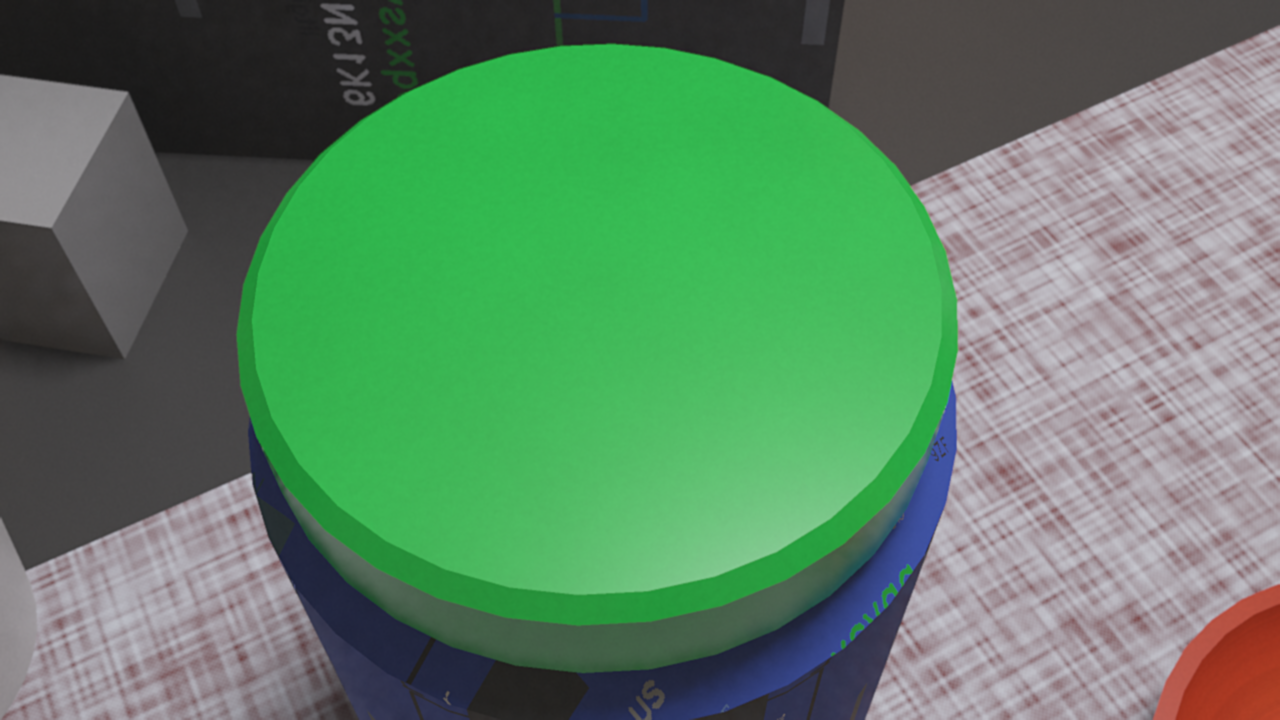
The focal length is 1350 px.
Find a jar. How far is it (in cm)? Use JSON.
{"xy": [602, 395], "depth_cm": 13.1}
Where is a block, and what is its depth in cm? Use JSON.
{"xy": [79, 218], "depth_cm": 25.1}
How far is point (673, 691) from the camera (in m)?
0.132
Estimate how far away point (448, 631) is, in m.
0.127
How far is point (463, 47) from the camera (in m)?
0.275
